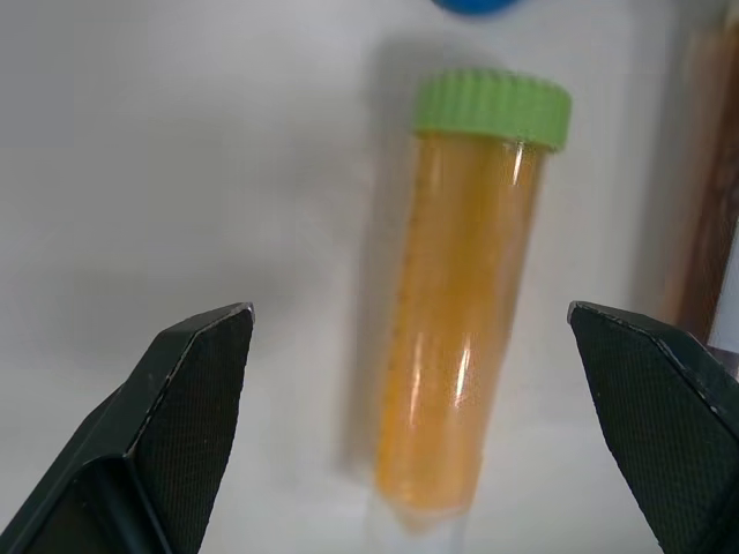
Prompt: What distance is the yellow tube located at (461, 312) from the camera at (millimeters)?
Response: 117mm

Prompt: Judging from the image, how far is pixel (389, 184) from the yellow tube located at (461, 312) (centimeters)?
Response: 3.8cm

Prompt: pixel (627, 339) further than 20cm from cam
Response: No

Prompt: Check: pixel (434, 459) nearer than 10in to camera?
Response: Yes

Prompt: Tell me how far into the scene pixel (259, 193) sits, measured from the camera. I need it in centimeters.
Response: 12.0cm

